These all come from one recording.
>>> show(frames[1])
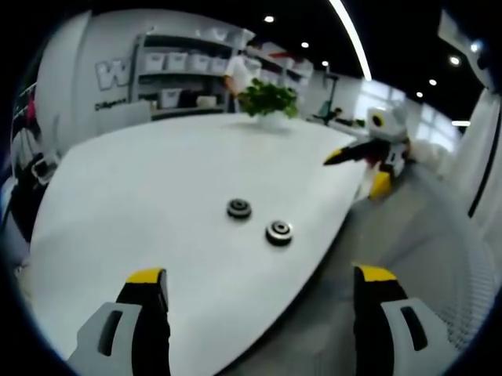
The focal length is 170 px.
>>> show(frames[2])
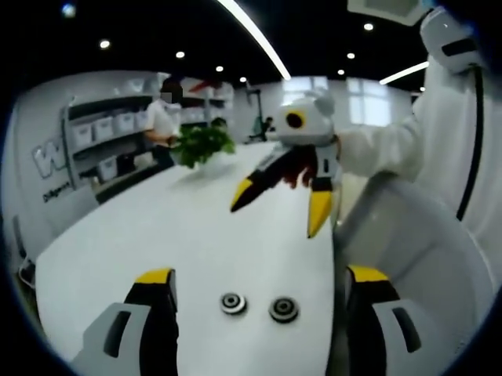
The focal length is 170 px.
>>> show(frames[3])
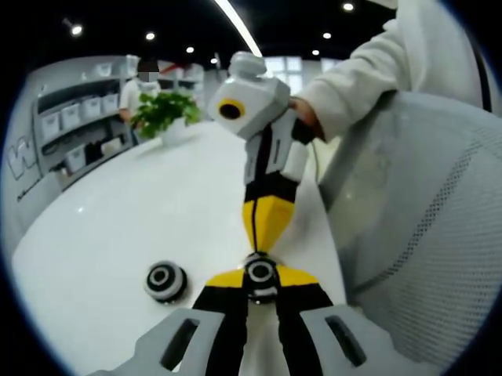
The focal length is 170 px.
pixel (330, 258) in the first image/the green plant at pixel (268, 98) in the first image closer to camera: pixel (330, 258) in the first image
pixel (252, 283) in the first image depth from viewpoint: 18.7 centimetres
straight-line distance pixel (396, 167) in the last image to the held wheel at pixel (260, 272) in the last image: 18.5 centimetres
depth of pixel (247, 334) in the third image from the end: 13.0 centimetres
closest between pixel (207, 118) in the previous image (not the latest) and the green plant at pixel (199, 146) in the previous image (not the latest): the green plant at pixel (199, 146) in the previous image (not the latest)
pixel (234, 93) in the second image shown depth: 465.2 centimetres
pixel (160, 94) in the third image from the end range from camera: 173.9 centimetres
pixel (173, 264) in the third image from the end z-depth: 18.7 centimetres
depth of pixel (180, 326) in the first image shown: 12.2 centimetres
